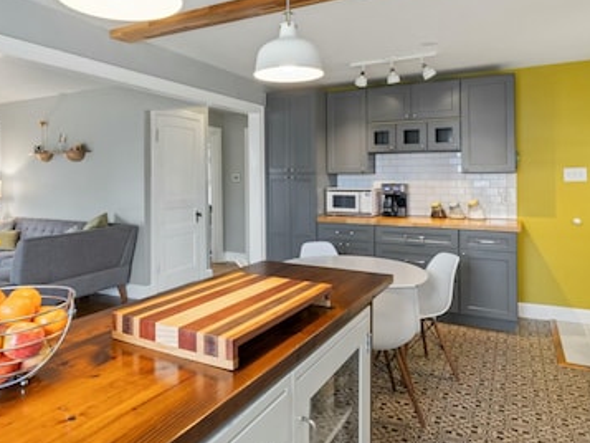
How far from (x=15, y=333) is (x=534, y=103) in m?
4.74

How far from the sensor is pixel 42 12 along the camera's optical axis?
104 inches

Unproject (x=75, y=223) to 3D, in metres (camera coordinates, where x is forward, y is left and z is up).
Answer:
(5.24, 2.57, -0.01)

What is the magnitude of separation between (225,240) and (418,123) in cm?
373

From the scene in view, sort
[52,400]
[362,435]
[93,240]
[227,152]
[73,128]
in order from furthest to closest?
[227,152] > [73,128] > [93,240] > [362,435] > [52,400]

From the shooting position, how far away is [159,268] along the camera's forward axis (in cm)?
505

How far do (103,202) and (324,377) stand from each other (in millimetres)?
4557

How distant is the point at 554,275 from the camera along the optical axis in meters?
4.54

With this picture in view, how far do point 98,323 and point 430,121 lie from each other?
395 cm

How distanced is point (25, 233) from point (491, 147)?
5283 millimetres

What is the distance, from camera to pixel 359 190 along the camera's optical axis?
4937 millimetres

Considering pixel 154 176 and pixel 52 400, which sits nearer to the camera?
pixel 52 400

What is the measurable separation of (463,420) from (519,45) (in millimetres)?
2822

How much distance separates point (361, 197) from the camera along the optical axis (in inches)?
192

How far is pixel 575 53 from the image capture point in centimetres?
401

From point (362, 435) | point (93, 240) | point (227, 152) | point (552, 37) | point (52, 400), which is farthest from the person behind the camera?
point (227, 152)

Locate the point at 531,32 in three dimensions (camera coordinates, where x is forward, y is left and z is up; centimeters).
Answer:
(338, -173, 140)

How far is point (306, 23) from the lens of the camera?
313cm

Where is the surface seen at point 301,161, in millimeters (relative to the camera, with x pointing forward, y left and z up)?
(5002, -56, 675)

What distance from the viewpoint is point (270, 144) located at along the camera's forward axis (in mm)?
5160

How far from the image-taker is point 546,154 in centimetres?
445

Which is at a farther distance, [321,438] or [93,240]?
[93,240]

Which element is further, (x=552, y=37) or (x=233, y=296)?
(x=552, y=37)
